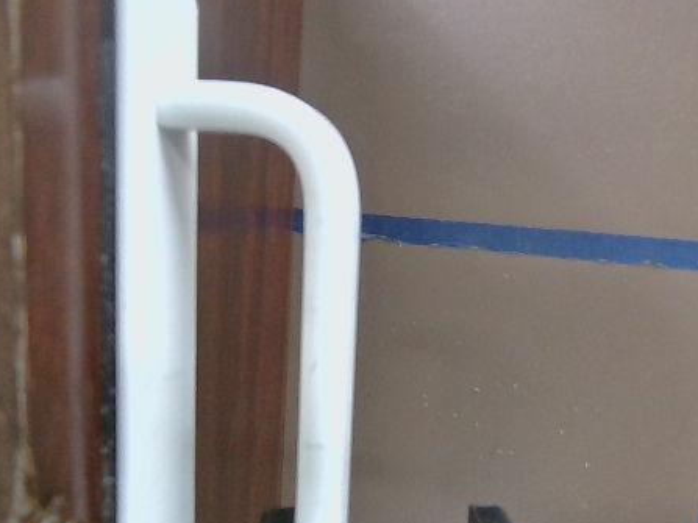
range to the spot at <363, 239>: 27.1 cm
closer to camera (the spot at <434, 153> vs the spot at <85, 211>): The spot at <85, 211>
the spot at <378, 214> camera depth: 26.9 cm
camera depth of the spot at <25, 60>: 11.4 cm
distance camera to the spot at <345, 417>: 13.7 cm
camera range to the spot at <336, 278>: 13.4 cm
